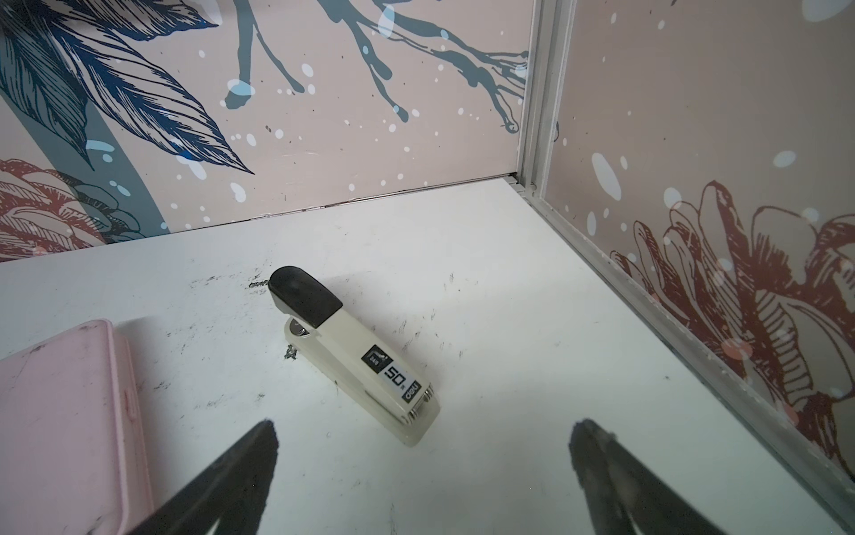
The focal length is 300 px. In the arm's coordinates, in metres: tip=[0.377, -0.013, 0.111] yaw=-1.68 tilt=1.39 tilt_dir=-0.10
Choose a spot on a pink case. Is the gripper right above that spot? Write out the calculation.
Pink case: pixel (75, 485)
Where the gripper would land: (430, 534)
Gap right in the picture ≈ -0.185 m
Gap up in the picture ≈ 0.016 m
Picture right, in the arm's axes = (cos(yaw), sin(yaw)) = (cos(-1.68), sin(-1.68)) = (-0.109, -0.994)
Picture up, in the arm's axes = (-sin(yaw), cos(yaw)) = (0.994, -0.109)
Move = gap right × picture right + gap up × picture up = -0.185 × (-0.109, -0.994) + 0.016 × (0.994, -0.109) = (0.036, 0.182) m
Target = tip + move = (0.377, -0.013) + (0.036, 0.182) = (0.413, 0.169) m
Distance to move = √(0.036² + 0.182²) = 0.186 m
Lined up (within 0.02 m)? 0.186 ≥ 0.02, so no
